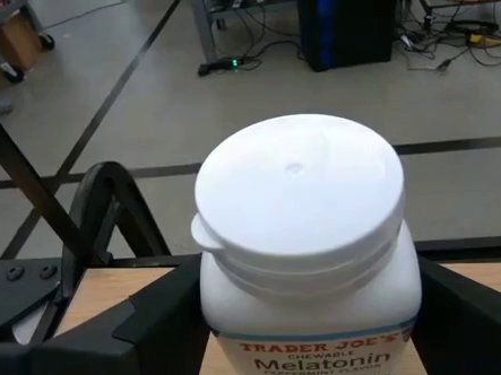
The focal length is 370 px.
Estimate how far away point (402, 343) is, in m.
0.09
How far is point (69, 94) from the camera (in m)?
2.36
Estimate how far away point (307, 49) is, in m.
2.05
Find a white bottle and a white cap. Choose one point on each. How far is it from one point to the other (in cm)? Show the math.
White bottle: at (311, 277), depth ≈ 6.6 cm
White cap: at (299, 190), depth ≈ 6.8 cm
Offset in the image plane ≈ 1.6 cm
Depth offset = 6.8 - 6.6 = 0.2 cm
Total distance = √(offset in the image plane² + depth offset²) = √(1.6² + 0.2²) = 1.6 cm
